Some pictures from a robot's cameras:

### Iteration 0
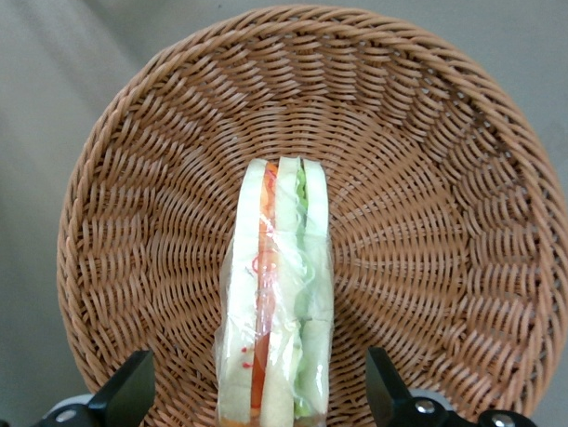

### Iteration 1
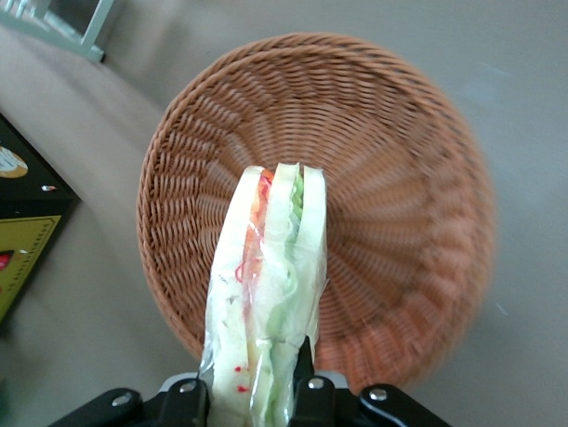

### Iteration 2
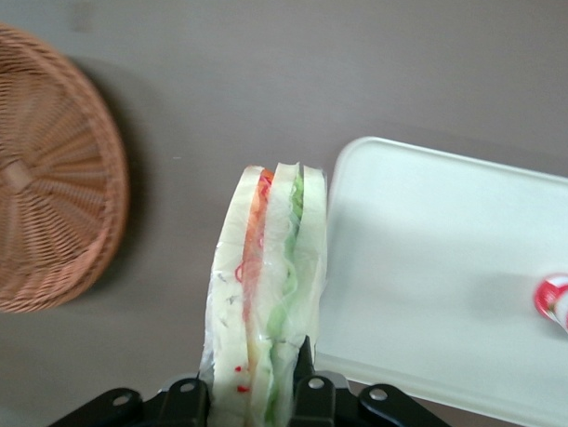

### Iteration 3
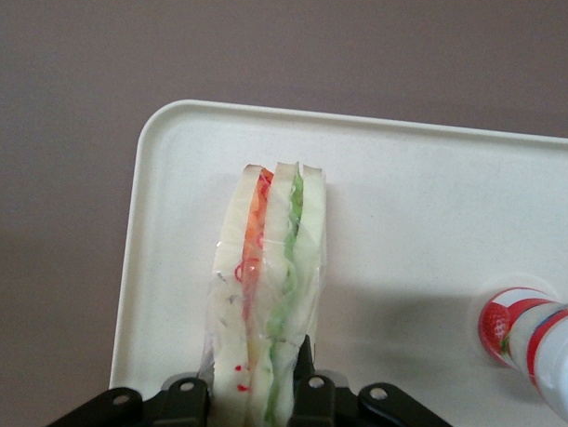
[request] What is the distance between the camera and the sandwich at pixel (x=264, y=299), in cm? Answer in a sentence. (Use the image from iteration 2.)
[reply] Its depth is about 12.9 cm.

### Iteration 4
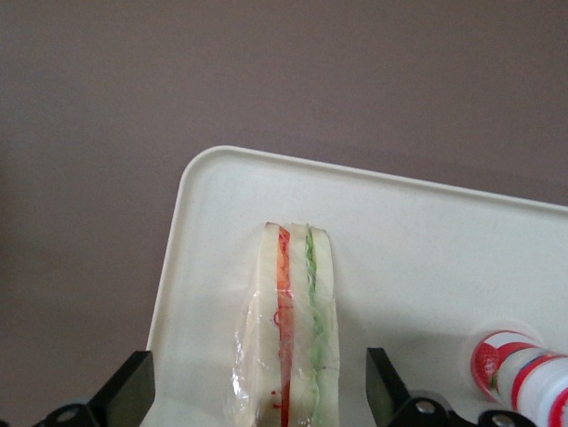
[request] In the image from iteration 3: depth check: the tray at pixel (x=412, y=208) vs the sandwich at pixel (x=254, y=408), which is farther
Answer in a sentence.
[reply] The tray is further away.
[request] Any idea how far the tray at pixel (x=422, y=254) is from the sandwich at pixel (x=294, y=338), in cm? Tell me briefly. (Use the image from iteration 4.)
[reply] ~12.3 cm
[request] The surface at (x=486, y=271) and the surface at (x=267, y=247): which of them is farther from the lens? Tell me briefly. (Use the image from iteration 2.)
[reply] The surface at (x=486, y=271), I'd say.
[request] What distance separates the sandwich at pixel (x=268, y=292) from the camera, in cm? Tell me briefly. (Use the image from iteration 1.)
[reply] Approximately 13.3 cm.
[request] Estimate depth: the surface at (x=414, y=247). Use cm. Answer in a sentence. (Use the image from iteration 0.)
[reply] I'd say 23.6 cm.
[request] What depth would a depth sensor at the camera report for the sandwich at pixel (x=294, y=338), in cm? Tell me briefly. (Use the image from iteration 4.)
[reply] Looks like 18.9 cm.
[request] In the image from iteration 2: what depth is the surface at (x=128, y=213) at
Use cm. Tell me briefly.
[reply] Roughly 41.0 cm.
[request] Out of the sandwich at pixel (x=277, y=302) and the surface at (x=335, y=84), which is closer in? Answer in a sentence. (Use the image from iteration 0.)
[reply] I'd say the sandwich at pixel (x=277, y=302).
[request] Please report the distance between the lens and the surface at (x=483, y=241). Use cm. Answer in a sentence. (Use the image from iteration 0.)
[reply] It's about 22.0 cm away.
